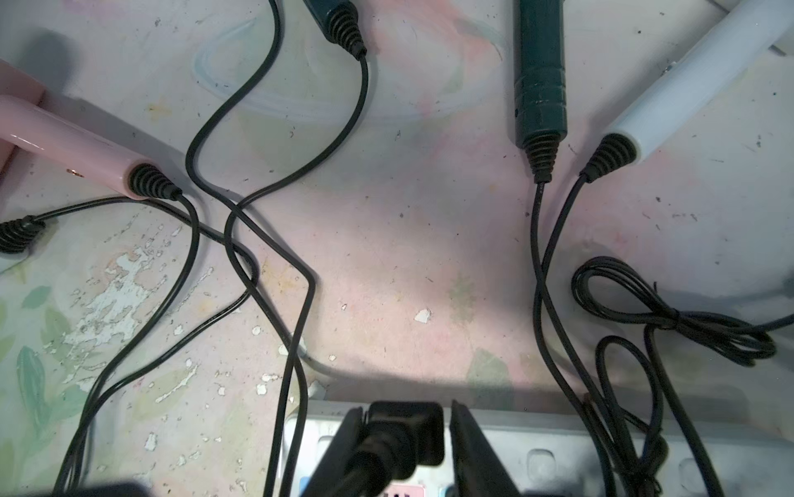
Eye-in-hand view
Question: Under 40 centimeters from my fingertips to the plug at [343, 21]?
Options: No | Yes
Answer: Yes

